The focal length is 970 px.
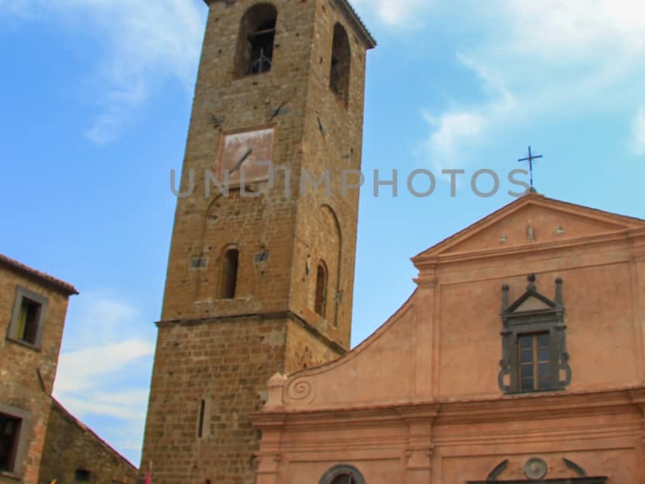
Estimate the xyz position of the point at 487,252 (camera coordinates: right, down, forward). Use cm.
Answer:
(307, 20, 1798)

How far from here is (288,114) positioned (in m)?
25.0

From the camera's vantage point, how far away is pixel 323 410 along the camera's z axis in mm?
18103

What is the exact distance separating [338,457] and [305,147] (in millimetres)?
9220

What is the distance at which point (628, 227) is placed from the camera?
1686 centimetres

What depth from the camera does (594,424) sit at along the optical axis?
16.0 metres

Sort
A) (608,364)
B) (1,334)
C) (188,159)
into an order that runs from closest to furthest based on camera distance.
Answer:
(608,364) < (1,334) < (188,159)

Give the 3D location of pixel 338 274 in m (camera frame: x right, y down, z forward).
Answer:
(0.45, 0.85, 26.22)

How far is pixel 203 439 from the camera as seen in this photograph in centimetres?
2201

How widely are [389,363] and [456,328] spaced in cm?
144

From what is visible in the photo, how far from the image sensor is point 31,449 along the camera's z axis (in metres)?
20.5

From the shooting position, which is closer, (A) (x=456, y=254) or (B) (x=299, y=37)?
(A) (x=456, y=254)

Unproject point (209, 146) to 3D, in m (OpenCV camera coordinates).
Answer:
(-2.99, -2.53, 25.57)

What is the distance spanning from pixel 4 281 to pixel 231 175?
666 centimetres

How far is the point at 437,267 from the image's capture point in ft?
60.5

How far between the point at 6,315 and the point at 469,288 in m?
9.58

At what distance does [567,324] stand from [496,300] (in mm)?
1398

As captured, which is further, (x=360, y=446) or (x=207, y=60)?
(x=207, y=60)

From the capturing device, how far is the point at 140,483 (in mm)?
22482

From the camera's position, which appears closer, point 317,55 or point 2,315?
point 2,315

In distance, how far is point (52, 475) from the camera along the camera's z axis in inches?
940

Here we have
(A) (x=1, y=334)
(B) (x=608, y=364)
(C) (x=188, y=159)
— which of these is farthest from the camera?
(C) (x=188, y=159)

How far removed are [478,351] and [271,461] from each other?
4.34 metres
